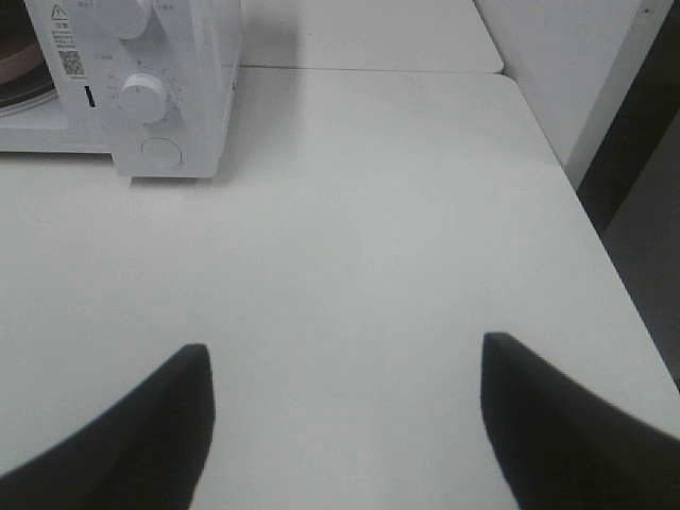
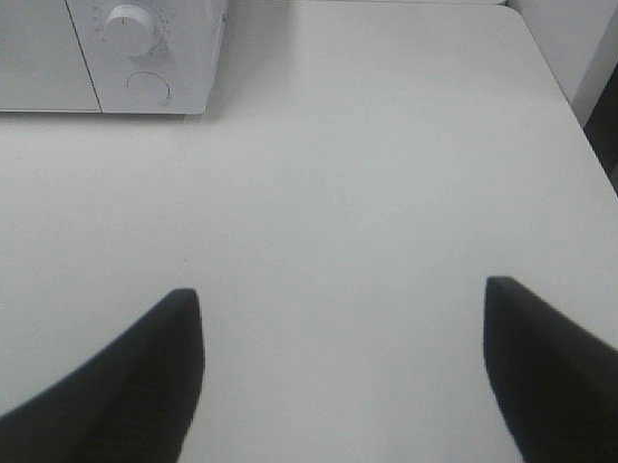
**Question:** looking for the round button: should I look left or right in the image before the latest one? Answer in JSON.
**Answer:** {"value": "left"}

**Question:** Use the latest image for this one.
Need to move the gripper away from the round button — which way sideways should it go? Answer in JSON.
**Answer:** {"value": "right"}

